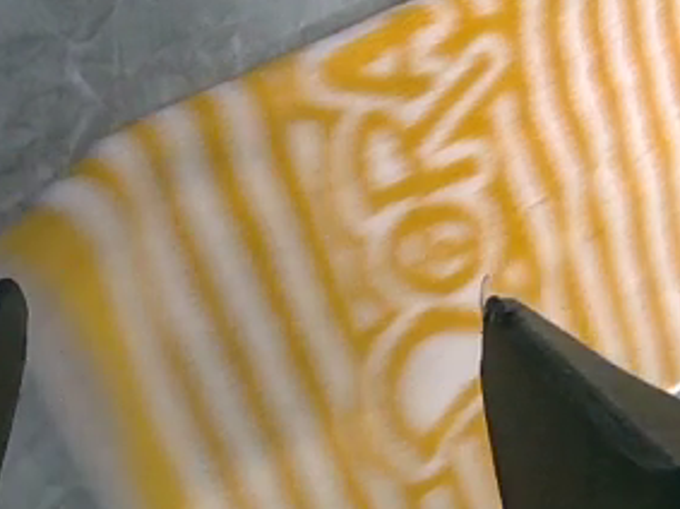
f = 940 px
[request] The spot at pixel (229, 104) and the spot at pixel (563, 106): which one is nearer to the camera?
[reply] The spot at pixel (229, 104) sits closer.
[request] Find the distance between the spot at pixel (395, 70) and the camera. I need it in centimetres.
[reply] The camera is 26.2 cm from the spot at pixel (395, 70).
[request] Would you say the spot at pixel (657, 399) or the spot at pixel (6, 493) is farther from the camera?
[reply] The farther one is the spot at pixel (6, 493).
